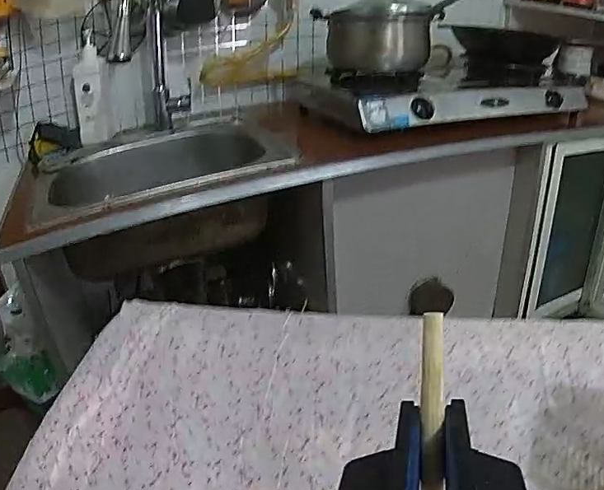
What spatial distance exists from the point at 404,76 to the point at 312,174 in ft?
1.358

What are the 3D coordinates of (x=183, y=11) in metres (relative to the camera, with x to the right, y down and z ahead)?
(-0.305, -0.544, 1.093)

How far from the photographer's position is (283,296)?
1317mm

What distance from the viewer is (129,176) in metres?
1.129

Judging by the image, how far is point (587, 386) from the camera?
0.394m

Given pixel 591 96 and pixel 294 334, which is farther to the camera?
pixel 591 96

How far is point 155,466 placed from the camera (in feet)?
1.185

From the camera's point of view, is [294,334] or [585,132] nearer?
[294,334]

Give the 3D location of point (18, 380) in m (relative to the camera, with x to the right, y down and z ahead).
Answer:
(-0.683, 0.286, 1.030)

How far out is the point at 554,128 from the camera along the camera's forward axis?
3.724 feet

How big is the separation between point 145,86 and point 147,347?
95.4 cm

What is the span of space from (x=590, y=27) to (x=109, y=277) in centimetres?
182.3

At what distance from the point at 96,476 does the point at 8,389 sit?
140.6cm

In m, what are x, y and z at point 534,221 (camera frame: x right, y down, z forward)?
(0.604, -0.071, 1.238)

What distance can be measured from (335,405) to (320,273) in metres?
0.669

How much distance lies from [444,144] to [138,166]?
0.683 m

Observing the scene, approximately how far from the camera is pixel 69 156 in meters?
1.105

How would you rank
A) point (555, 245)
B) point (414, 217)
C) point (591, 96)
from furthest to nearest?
point (591, 96) > point (555, 245) > point (414, 217)

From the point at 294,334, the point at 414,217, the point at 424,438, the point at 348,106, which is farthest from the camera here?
the point at 414,217

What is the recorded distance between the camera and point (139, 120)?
1.287 m

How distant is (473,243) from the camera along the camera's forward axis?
1.265 m

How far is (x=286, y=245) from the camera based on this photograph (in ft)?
3.992

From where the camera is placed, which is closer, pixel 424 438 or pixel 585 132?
pixel 424 438
